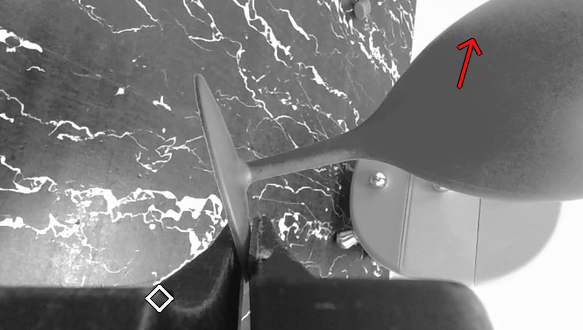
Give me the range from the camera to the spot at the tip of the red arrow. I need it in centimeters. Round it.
13
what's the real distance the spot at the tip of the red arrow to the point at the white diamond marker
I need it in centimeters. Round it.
13
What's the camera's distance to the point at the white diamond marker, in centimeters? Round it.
4
